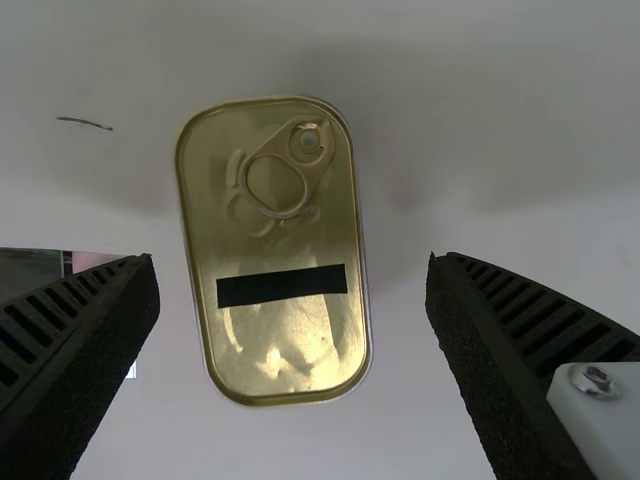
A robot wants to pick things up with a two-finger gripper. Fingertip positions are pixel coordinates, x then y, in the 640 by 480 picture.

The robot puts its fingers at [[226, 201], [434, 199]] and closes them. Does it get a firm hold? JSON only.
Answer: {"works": false, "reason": "finger_hits_object"}

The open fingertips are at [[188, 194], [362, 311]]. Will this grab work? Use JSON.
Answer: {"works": false, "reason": "too_narrow"}

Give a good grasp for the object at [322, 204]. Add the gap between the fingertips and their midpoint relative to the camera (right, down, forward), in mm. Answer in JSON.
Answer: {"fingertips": [[173, 265], [382, 244]], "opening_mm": 90, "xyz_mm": [-18, 7, 169]}

